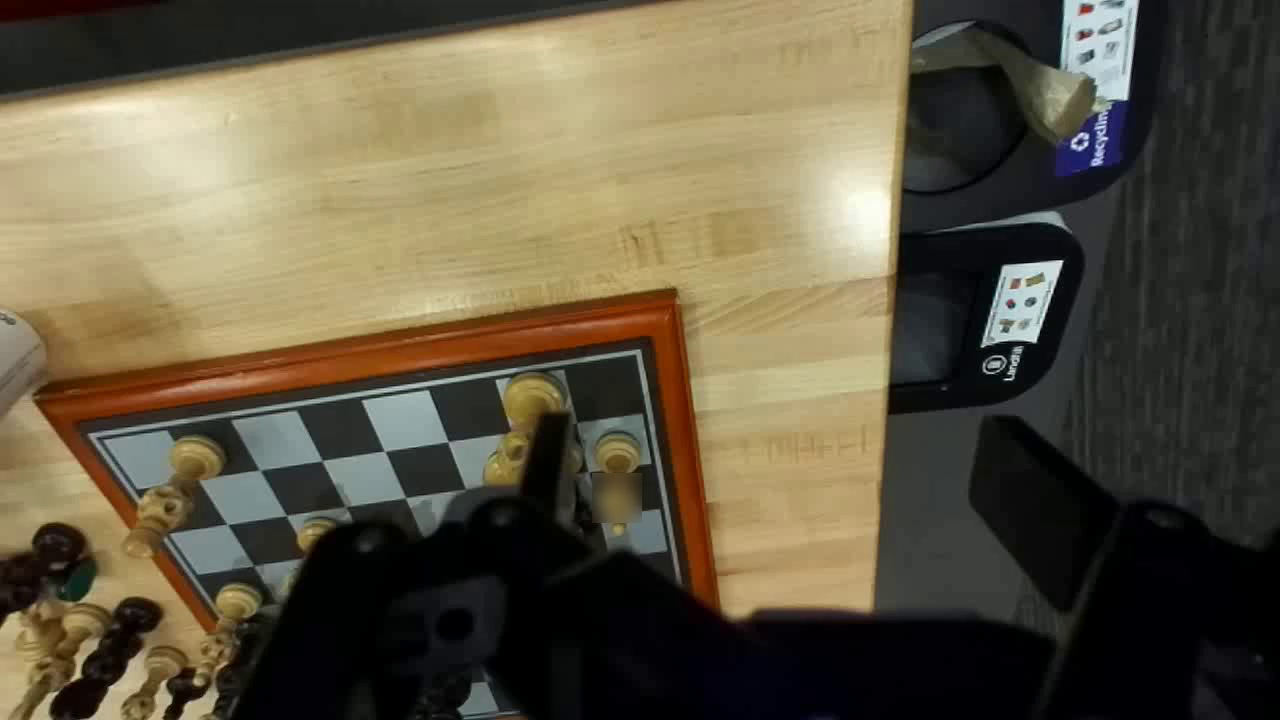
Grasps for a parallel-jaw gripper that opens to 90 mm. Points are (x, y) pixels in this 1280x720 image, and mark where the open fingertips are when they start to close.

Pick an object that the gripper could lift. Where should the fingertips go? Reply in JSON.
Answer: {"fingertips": [[114, 481], [218, 527]]}

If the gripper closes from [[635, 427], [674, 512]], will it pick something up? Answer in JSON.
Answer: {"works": false, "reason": "slips"}

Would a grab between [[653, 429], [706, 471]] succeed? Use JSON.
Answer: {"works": false, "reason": "misses"}

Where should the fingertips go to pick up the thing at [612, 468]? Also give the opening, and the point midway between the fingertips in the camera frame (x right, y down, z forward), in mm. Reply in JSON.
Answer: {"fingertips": [[584, 475], [651, 474]], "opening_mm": 39, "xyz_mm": [-14, 66, 429]}

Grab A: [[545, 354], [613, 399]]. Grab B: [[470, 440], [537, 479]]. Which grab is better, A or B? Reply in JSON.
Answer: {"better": "B", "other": "misses"}

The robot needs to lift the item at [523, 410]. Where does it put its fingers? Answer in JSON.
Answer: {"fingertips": [[493, 386], [548, 410]]}

